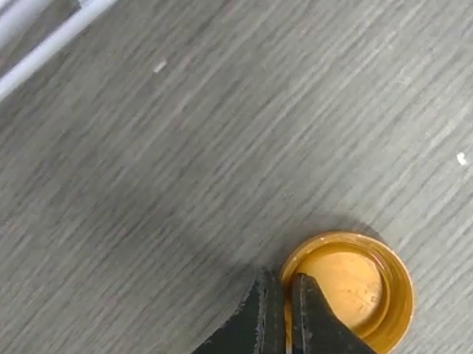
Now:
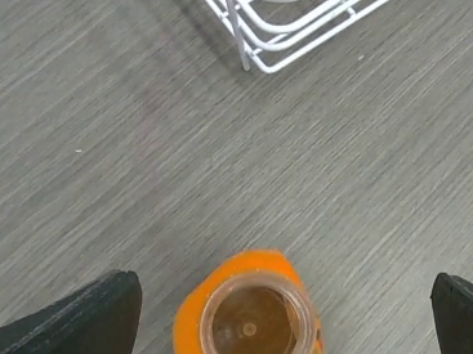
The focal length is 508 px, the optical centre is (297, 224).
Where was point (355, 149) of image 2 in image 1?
[156, 275]
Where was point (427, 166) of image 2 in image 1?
hidden
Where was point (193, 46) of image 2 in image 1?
out of view
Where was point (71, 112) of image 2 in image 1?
out of view
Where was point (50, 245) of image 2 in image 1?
out of view
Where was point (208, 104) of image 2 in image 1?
out of view
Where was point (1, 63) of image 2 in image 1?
out of view
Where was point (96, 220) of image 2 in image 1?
out of view
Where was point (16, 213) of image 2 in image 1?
out of view
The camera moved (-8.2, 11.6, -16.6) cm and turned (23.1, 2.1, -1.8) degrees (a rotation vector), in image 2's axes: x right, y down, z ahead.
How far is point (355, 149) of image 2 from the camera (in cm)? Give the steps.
In image 1: (156, 275)
Lens distortion: small
Without the rotation = (156, 275) rotated by (-23.1, -2.1, 1.8) degrees = (110, 500)
Parallax in y = 500 − 149 = 351 px
Pixels from centre = 500 − 224 = 276 px
Depth = (focal length × move down − pixels from centre × move ahead) / parallax = (508 × 11.6 − 276 × (-16.6)) / 351 = (5892.8 − (-4581.6)) / 351 = 10474.4 / 351 = 29.8 cm
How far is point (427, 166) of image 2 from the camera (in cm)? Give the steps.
In image 1: hidden, so can't triangulate
Depth by eye ≈ 30.0 cm
